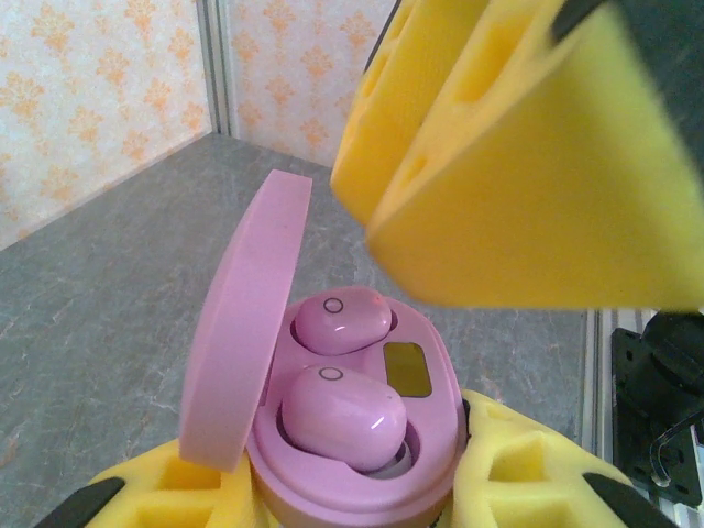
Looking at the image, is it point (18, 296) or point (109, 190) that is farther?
point (109, 190)

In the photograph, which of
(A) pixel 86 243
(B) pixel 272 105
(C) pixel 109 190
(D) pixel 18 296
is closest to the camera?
(D) pixel 18 296

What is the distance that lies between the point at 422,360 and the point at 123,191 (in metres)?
0.70

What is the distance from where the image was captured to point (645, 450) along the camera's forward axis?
1.354 feet

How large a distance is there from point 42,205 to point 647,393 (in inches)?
30.45

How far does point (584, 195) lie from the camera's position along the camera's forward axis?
0.04 metres

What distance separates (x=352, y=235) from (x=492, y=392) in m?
0.29

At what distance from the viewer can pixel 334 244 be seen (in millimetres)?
615

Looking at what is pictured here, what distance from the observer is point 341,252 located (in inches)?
23.79

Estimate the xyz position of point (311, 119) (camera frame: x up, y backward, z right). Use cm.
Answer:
(26.9, -79.8, -6.4)

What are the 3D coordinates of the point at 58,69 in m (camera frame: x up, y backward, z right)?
(0.255, -0.559, -0.376)

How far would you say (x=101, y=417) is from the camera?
0.40 meters

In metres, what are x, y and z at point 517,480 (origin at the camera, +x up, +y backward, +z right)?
(-0.035, -0.070, 0.028)

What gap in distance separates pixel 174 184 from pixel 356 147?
68.2 cm

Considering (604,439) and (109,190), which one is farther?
(109,190)

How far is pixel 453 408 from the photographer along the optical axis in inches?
3.06

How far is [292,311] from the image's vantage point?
3.79 inches

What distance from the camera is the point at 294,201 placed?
0.07 metres

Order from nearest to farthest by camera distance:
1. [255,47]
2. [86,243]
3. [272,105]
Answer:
[86,243]
[255,47]
[272,105]

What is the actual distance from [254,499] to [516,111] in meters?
0.06

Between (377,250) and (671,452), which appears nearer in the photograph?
(377,250)

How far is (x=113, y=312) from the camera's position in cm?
49.0

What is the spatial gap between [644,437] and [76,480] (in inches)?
20.56
